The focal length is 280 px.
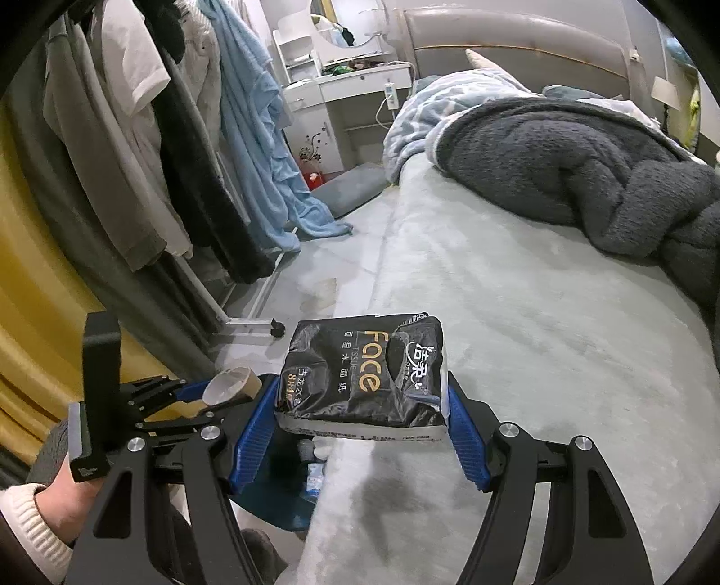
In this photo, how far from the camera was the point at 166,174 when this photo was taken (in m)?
0.438

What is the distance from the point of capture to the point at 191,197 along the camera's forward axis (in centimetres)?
46.6

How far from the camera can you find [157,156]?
0.389 metres

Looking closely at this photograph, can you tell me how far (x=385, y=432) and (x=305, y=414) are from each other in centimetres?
3.1

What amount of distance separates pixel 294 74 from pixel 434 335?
6.272ft

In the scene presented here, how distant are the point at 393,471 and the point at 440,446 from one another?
0.120 ft

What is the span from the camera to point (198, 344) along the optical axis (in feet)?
2.757

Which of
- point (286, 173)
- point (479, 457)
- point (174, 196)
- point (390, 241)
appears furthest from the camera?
point (286, 173)

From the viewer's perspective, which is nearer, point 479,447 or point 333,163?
point 479,447

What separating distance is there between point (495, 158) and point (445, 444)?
13.37 inches

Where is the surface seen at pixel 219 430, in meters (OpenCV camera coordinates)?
(-0.043, 0.039, 0.070)

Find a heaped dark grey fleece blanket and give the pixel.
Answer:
(585,180)

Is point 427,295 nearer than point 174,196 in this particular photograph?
Yes

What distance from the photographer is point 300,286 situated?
1.027 metres

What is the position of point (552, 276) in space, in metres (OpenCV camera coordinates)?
(0.204, -0.028, 0.239)

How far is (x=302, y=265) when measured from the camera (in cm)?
111.9

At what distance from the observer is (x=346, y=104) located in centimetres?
139.7

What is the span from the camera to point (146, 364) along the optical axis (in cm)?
54.0
